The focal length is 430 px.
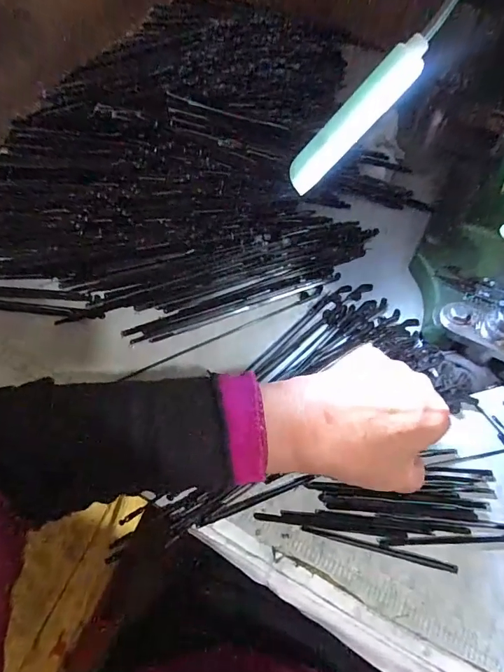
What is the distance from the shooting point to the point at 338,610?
26.0cm

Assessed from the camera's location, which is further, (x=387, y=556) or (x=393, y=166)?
(x=393, y=166)

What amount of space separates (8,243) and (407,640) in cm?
43.4

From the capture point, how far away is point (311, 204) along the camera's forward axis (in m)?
0.41

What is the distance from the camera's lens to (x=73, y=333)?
0.36 metres

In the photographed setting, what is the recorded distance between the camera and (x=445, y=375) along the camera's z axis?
332mm

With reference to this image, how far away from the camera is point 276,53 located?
1.579 feet

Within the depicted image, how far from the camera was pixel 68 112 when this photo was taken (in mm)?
448

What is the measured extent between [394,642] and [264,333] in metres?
0.22

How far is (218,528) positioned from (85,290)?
0.741 feet

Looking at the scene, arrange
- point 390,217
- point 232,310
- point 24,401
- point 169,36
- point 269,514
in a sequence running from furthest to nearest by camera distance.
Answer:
1. point 169,36
2. point 390,217
3. point 232,310
4. point 269,514
5. point 24,401

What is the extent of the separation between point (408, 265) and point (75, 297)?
0.968 ft

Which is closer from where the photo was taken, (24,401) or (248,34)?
(24,401)

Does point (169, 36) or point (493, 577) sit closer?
point (493, 577)

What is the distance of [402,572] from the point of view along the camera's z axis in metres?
0.28

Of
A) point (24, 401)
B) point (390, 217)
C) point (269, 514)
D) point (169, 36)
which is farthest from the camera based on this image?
point (169, 36)

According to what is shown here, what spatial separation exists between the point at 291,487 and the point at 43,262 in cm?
28.8

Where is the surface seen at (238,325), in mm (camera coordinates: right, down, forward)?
(-11, -9, 361)

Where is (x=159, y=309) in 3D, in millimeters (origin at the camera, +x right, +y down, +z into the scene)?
(-79, -23, 366)

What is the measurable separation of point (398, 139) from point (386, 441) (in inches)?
13.20

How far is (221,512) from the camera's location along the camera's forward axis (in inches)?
11.40

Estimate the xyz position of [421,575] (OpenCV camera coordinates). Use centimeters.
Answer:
(10.8, 15.3, 27.4)

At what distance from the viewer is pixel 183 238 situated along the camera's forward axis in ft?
1.25
